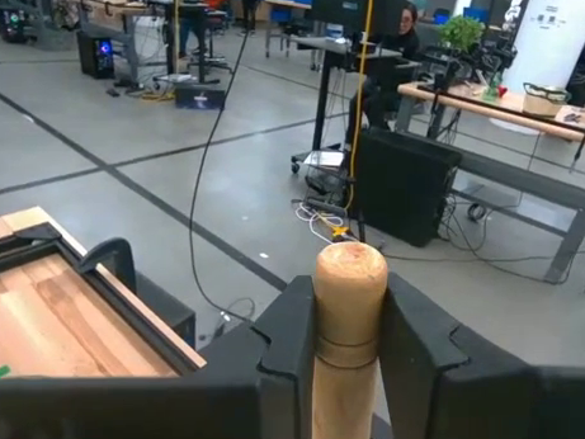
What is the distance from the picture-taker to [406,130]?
2.736 metres

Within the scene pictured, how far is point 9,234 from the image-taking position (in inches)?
29.85

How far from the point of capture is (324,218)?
2.637 meters

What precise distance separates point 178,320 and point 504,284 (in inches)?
74.03

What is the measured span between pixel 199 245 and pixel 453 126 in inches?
83.67

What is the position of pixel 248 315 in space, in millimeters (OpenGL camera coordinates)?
(-201, -437, -1876)

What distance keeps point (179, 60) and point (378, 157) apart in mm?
3512

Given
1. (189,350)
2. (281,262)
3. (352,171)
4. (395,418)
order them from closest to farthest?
(395,418) → (189,350) → (281,262) → (352,171)

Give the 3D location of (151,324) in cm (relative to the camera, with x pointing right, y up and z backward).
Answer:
(-20.7, -15.4, -60.7)

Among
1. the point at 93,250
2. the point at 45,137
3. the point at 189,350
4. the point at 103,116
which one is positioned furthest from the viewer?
the point at 103,116

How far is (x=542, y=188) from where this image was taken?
217.4 cm

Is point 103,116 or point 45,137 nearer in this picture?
point 45,137

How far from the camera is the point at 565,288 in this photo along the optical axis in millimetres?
2280

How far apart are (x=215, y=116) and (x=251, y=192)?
1.747 m

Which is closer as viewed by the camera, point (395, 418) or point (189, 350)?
point (395, 418)

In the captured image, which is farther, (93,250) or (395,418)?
(93,250)

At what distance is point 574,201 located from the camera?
2.111 meters

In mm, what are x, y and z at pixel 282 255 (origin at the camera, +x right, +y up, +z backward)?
(-55, -203, -2307)

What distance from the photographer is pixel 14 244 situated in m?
0.730

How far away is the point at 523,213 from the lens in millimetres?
2460

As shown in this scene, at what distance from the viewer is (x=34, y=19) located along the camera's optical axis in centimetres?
604.0

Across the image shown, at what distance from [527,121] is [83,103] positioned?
13.351ft

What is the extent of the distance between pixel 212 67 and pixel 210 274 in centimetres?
428.2
